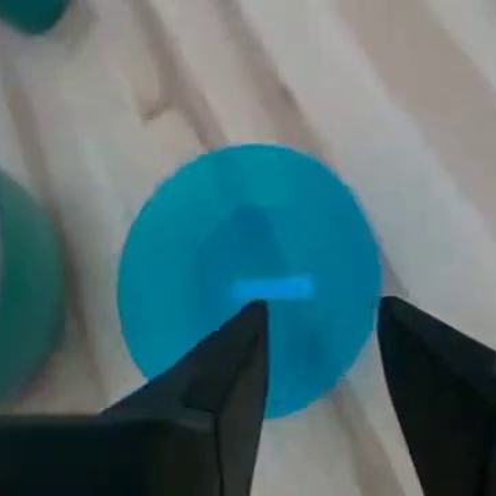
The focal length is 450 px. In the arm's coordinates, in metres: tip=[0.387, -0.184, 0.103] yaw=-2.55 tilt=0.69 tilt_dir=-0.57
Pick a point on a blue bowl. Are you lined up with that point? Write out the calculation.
Blue bowl: pixel (250, 232)
Spot straight below the gripper: (378, 346)
Offset right in the picture ≈ -0.059 m
Offset up in the picture ≈ 0.057 m
Picture right, in the arm's axes = (cos(yaw), sin(yaw)) = (cos(-2.55), sin(-2.55)) = (-0.830, -0.558)
Picture up, in the arm's axes = (-sin(yaw), cos(yaw)) = (0.558, -0.830)
Move = offset right × picture right + offset up × picture up = -0.059 × (-0.830, -0.558) + 0.057 × (0.558, -0.830) = (0.081, -0.014) m
New position = tip + move = (0.387, -0.184) + (0.081, -0.014) = (0.468, -0.198) m
Distance to move = √(0.081² + (-0.014)²) = 0.082 m
Lined up (within 0.02 m)? 0.082 ≥ 0.02, so no
